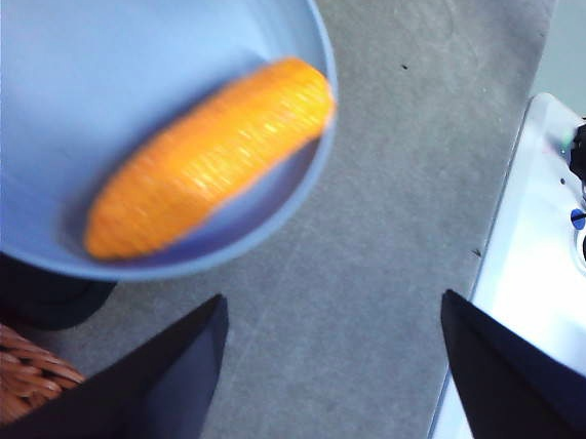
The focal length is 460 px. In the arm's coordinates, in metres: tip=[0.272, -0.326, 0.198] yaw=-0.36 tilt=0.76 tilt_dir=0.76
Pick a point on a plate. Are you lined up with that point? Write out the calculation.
Plate: pixel (119, 36)
Where the gripper would land if lowered straight down: (225, 327)
Gap right in the picture: about -0.074 m
Gap up in the picture: about 0.143 m
Picture right, in the arm's axes = (cos(yaw), sin(yaw)) = (cos(-0.36), sin(-0.36)) = (0.936, -0.352)
Picture up, in the arm's axes = (-sin(yaw), cos(yaw)) = (0.352, 0.936)
Move = gap right * picture right + gap up * picture up = -0.074 * (0.936, -0.352) + 0.143 * (0.352, 0.936) = (-0.019, 0.160) m
New position = tip + move = (0.272, -0.326) + (-0.019, 0.160) = (0.253, -0.166) m
Length of the move = sqrt((-0.019)^2 + 0.160^2) = 0.161 m
Lined up (within 0.02 m)? 0.161 >= 0.02, so no
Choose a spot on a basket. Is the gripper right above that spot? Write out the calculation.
Basket: pixel (35, 376)
Where the gripper would land if lowered straight down: (225, 327)
Gap right in the picture: about -0.083 m
Gap up in the picture: about -0.022 m
Picture right, in the arm's axes = (cos(yaw), sin(yaw)) = (cos(-0.36), sin(-0.36)) = (0.936, -0.352)
Picture up, in the arm's axes = (-sin(yaw), cos(yaw)) = (0.352, 0.936)
Move = gap right * picture right + gap up * picture up = -0.083 * (0.936, -0.352) + (-0.022) * (0.352, 0.936) = (-0.085, 0.009) m
New position = tip + move = (0.272, -0.326) + (-0.085, 0.009) = (0.187, -0.317) m
Length of the move = sqrt((-0.085)^2 + 0.009^2) = 0.085 m
Lined up (within 0.02 m)? 0.085 >= 0.02, so no
